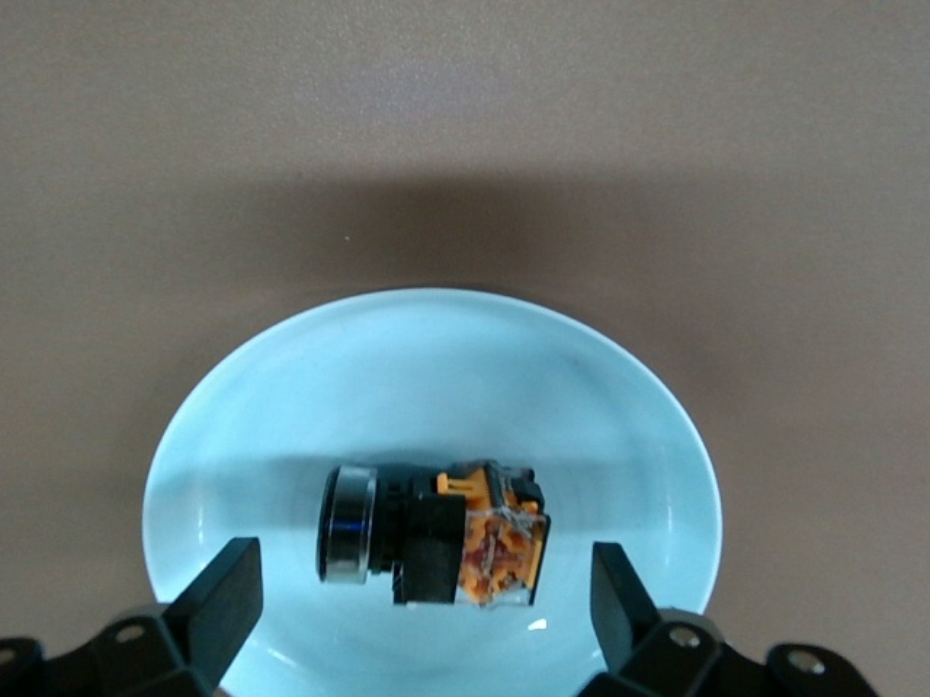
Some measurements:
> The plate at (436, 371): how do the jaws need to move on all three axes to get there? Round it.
Right by 0 cm; up by 5 cm; forward by 2 cm.
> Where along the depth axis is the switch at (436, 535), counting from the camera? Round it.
Roughly 16 cm.
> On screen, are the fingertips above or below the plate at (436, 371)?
Below.
